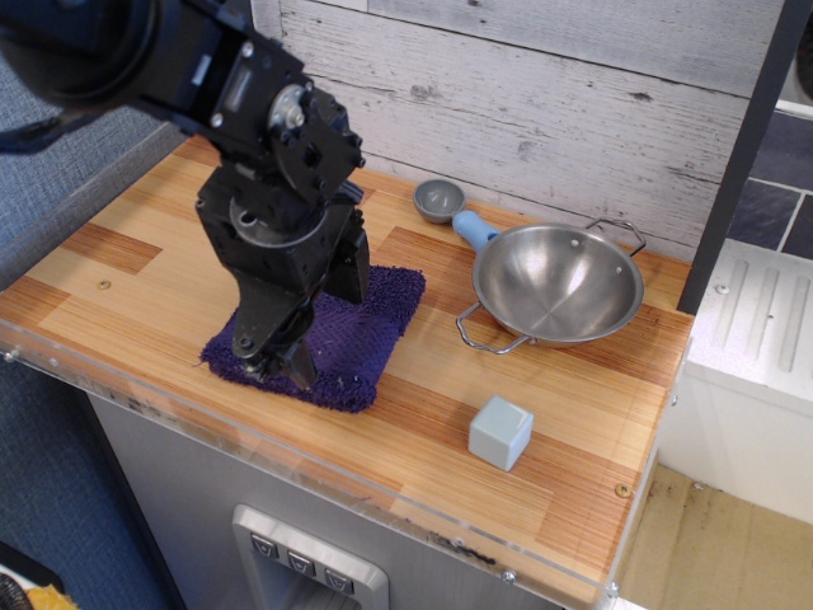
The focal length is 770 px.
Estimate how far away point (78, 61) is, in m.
0.17
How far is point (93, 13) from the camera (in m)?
0.17
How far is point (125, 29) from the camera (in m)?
0.17
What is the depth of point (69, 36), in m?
0.16
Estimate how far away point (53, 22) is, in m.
0.16
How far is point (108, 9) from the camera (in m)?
0.17
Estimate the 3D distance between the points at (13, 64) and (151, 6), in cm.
3.7
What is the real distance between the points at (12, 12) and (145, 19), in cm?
3.1
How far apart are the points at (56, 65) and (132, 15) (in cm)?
2.2
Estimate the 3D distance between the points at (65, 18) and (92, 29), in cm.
0.8
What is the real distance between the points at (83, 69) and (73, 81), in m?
0.004
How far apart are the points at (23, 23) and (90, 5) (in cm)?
1.8
